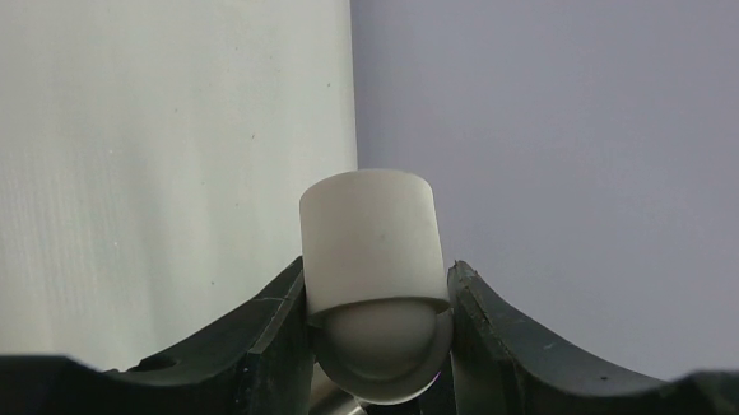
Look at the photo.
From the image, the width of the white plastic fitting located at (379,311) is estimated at 35 millimeters.
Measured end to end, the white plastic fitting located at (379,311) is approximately 60 millimeters.
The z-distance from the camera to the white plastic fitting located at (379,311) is 117 millimeters.
